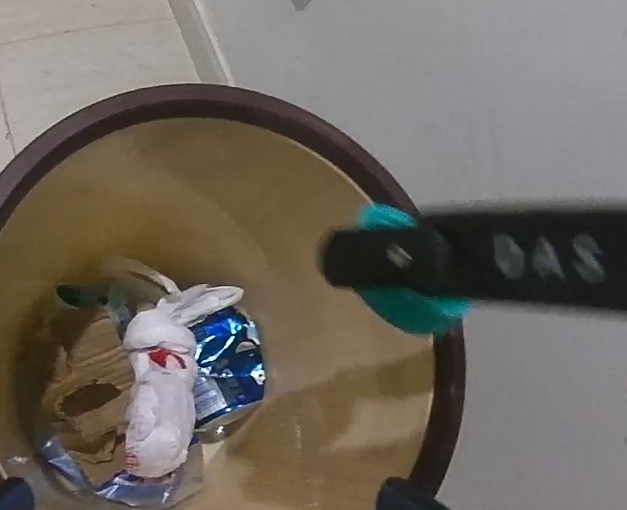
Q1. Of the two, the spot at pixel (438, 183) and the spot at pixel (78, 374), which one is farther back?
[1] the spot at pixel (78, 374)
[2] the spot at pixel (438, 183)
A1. 2

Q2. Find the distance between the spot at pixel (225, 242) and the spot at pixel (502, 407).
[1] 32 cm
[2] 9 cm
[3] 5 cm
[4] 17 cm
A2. 1

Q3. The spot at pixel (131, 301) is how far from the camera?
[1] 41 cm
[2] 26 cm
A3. 1

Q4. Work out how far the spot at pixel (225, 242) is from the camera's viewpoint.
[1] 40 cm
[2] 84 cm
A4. 1

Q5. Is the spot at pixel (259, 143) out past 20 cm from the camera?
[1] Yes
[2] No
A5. 1

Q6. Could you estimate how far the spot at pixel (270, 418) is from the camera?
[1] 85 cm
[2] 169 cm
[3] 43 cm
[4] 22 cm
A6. 3

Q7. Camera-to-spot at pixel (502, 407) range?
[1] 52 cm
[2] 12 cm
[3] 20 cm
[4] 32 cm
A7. 1

